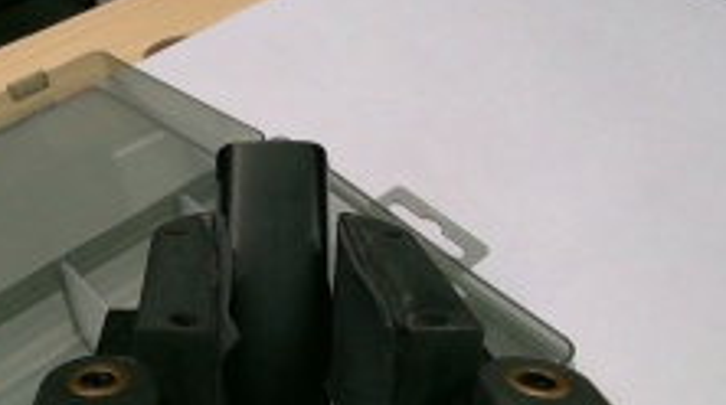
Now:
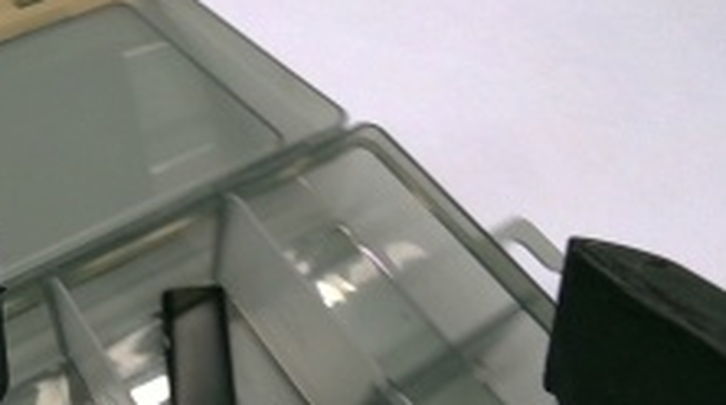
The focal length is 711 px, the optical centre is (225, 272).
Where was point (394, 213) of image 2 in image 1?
hidden
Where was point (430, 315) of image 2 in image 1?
hidden
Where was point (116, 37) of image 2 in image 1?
[92, 111]
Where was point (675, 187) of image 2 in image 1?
[538, 160]
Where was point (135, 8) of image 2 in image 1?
[105, 89]
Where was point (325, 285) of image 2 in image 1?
hidden
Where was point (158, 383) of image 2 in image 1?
hidden
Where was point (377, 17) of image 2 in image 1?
[294, 70]
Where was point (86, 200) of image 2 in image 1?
[83, 227]
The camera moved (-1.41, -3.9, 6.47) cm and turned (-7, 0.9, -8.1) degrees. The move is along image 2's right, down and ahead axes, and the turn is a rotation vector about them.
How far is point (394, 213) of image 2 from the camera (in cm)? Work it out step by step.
In image 1: hidden, so can't triangulate
Depth by eye ≈ 19.7 cm
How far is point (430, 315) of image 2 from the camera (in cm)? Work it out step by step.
In image 1: hidden, so can't triangulate
Depth by eye ≈ 20.4 cm
